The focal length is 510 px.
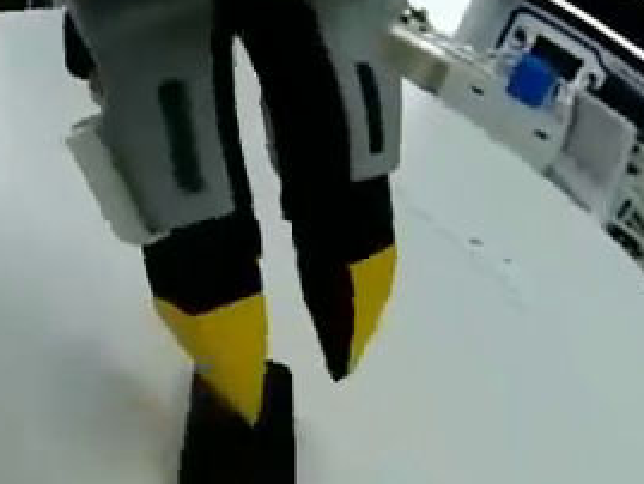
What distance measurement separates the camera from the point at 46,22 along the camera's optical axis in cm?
58.6

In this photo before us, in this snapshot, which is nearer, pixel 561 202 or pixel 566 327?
pixel 566 327

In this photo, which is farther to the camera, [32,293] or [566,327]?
[566,327]

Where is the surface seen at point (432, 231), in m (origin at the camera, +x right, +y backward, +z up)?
(0.087, -0.399, 0.012)

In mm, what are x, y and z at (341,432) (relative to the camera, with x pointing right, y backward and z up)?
(9, -190, -75)

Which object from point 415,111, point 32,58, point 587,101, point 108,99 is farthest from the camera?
point 587,101

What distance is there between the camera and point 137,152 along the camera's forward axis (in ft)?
0.35

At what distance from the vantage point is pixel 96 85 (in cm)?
10.1

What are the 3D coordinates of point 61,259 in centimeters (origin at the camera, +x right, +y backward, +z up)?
(-11.5, -20.7, -0.3)

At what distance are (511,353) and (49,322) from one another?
265mm

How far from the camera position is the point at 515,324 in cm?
34.1

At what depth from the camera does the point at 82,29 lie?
92mm

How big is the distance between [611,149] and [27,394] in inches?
78.00

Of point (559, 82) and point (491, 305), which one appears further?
point (559, 82)

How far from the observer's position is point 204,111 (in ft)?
0.36

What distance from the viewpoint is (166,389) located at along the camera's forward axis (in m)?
0.17

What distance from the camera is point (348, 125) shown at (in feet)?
0.45

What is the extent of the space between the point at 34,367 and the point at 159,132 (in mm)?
106

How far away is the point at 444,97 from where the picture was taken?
2514 millimetres

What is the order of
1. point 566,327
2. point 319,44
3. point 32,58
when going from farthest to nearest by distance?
point 32,58 > point 566,327 > point 319,44

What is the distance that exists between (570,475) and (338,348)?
17.7cm

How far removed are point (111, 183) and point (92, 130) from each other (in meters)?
0.01

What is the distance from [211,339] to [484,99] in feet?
8.36
